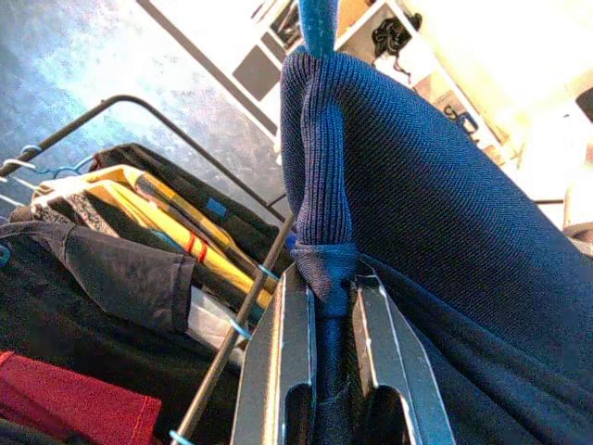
**Question:** Quick one: depth of pixel (22, 313)? Tell me briefly.
**Answer:** Pixel (22, 313) has a depth from the camera of 531 millimeters.

**Question:** Pixel (256, 264) further away than the blue hook at (315, 23)?
**Answer:** yes

**Question:** Kindly provide the distance between the navy collar at (319, 185) and the blue hook at (315, 23). Use a full sentence.
**Answer:** The estimated distance from the blue hook at (315, 23) to the navy collar at (319, 185) is 32 millimeters.

**Question:** I'd like to know the distance between pixel (254, 304) and pixel (22, 313). Tell me briefly.
**Answer:** Going straight from pixel (254, 304) to pixel (22, 313) covers 331 millimeters.

**Question:** Camera-to-navy collar at (319, 185) range? Use a full sentence.
**Answer:** The navy collar at (319, 185) lies at roughly 81 millimeters from the camera.

**Question:** distance camera pixel (488, 305)
Tell me briefly.
**Answer:** The camera sees pixel (488, 305) at a depth of 106 millimeters.

**Question:** distance camera pixel (254, 304)
Use a full sentence.
**Answer:** Seen from the camera, pixel (254, 304) lies at a depth of 618 millimeters.

**Question:** Tell me if pixel (332, 421) is farther away than pixel (504, 271).
**Answer:** no

